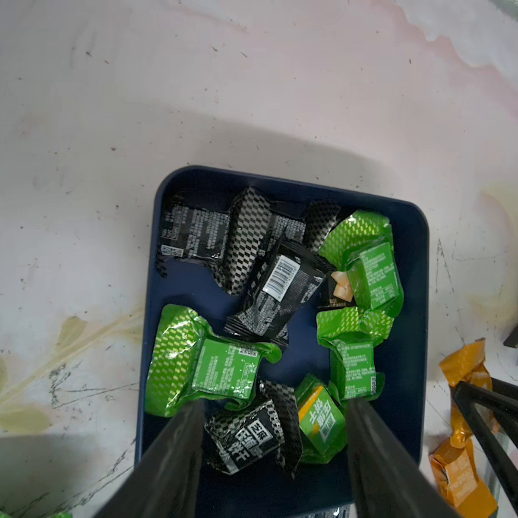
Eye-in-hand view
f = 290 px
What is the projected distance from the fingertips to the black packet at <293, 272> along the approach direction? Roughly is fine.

10 cm

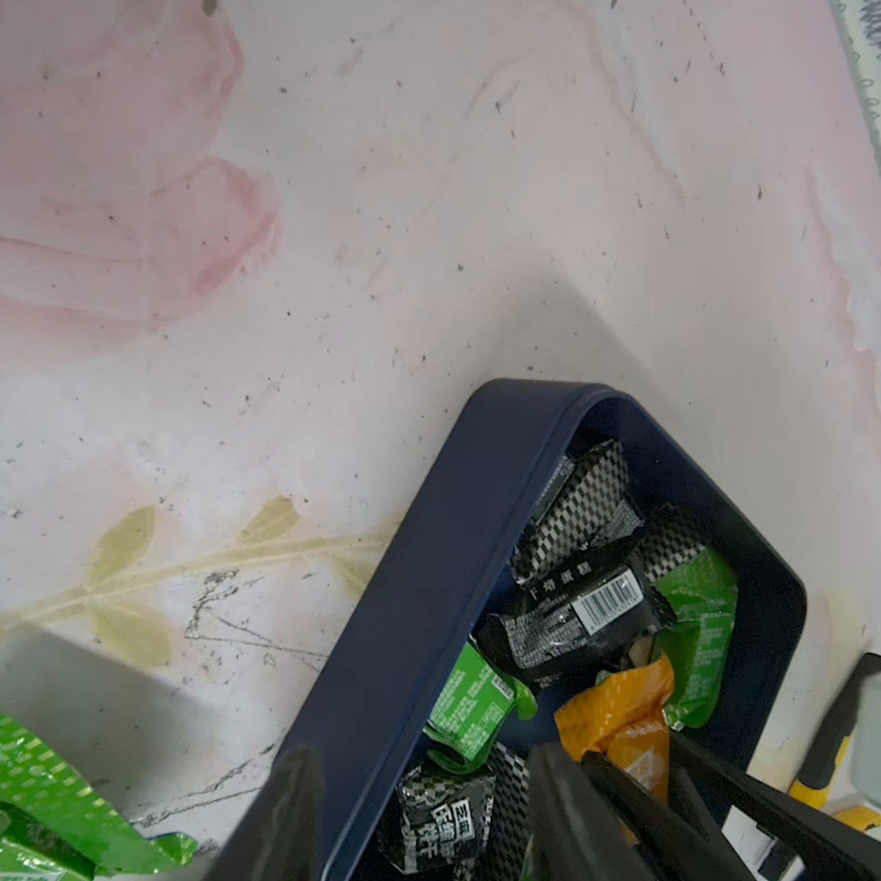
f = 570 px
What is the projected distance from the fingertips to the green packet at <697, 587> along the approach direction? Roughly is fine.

16 cm

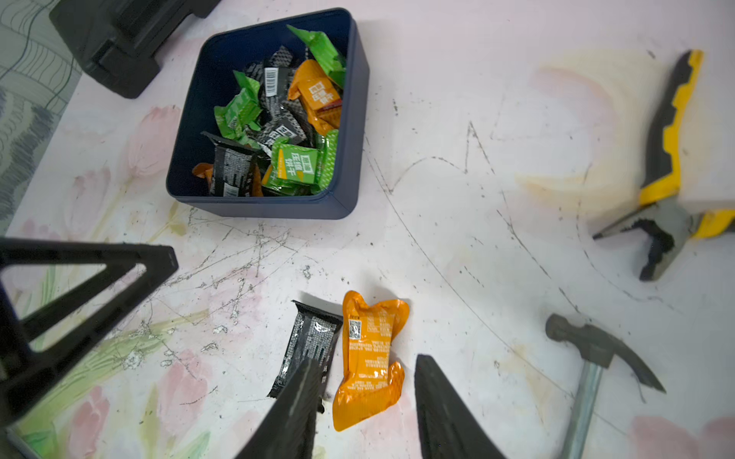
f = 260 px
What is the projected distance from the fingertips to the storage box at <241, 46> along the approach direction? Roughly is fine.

29 cm

